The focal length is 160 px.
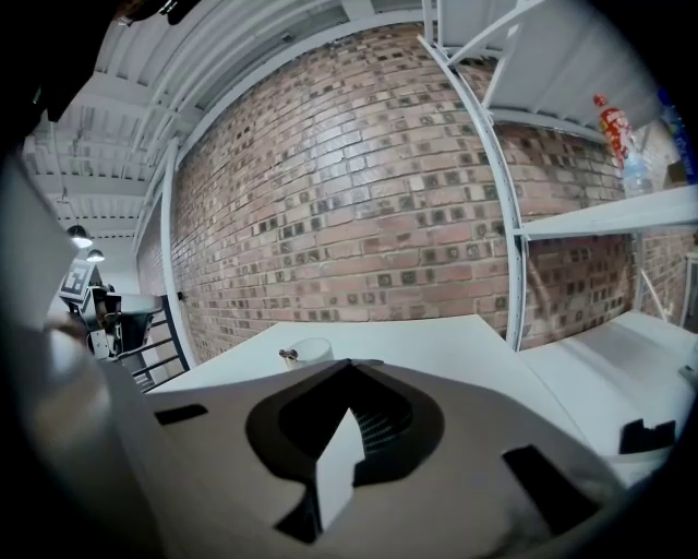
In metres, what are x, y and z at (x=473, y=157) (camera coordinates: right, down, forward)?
(0.412, -0.398, 0.396)

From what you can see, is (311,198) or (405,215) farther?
(311,198)

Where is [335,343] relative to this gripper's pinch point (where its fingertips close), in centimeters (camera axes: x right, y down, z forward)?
(-3.6, 14.4, 36.2)

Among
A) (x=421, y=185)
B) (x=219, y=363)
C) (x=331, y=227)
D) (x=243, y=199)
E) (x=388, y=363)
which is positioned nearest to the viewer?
(x=388, y=363)

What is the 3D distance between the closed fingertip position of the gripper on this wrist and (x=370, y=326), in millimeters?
462

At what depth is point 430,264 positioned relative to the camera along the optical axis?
0.50m

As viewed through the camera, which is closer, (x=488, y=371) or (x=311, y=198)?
(x=488, y=371)

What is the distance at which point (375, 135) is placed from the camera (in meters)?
0.49

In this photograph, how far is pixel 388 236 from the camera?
1.746 ft

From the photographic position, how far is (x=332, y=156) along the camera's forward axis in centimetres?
55.4

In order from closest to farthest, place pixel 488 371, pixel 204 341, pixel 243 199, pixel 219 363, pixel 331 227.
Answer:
1. pixel 488 371
2. pixel 219 363
3. pixel 331 227
4. pixel 243 199
5. pixel 204 341

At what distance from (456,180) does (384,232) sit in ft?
0.98

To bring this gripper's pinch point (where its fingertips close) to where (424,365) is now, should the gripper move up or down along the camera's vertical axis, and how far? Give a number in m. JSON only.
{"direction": "down", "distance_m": 0.130}

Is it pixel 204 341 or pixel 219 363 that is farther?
pixel 204 341

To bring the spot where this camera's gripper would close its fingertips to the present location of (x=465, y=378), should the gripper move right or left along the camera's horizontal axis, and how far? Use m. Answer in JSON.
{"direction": "right", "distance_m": 0.216}

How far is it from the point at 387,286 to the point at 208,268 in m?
1.17

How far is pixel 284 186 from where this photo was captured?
25.24 inches

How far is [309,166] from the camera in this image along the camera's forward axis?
590 mm

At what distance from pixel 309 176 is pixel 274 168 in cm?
21.9

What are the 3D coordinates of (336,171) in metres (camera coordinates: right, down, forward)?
(-0.051, -0.398, 0.558)

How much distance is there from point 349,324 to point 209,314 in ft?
3.73

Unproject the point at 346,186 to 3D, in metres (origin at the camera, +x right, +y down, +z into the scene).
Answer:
(-0.013, -0.333, 0.554)

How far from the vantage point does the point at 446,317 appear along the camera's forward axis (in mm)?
503

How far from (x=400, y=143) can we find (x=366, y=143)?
12.3 centimetres

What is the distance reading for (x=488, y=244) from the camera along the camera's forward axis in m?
0.43

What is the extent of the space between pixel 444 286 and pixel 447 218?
0.718 feet

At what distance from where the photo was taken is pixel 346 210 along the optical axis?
567 millimetres
